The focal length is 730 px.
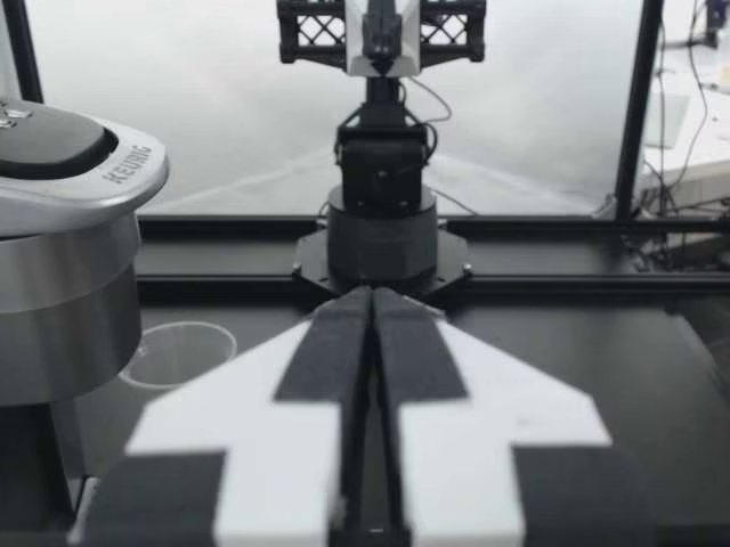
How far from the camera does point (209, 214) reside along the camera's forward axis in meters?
0.907

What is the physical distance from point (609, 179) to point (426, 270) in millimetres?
341

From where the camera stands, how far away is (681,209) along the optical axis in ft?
3.136

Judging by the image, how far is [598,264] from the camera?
0.821m

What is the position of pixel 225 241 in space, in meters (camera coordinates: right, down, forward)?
(-0.195, -0.035, 0.877)

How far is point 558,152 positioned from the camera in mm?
926

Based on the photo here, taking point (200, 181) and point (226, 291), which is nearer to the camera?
point (226, 291)

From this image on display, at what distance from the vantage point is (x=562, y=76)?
885mm

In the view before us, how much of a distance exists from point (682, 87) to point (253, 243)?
1.949 feet

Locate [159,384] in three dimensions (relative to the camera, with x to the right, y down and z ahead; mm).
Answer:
(-180, 91, 574)

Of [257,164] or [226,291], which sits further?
[257,164]

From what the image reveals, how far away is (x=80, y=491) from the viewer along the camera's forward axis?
0.476 metres

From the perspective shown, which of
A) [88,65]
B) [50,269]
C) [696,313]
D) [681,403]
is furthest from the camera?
[88,65]

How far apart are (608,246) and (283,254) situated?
1.254 feet

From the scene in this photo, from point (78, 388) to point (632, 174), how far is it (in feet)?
2.470

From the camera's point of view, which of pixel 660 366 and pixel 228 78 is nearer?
pixel 660 366

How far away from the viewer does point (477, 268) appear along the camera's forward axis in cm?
81.3

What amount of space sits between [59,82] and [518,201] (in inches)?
23.22

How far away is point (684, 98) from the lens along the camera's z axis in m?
0.947

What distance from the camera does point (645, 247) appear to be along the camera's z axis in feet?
2.931

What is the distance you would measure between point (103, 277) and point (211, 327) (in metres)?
0.286

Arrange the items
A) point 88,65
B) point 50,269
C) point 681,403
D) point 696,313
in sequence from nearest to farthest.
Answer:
point 50,269 < point 681,403 < point 696,313 < point 88,65

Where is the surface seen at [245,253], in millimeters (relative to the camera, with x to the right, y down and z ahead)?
(-165, -19, 848)
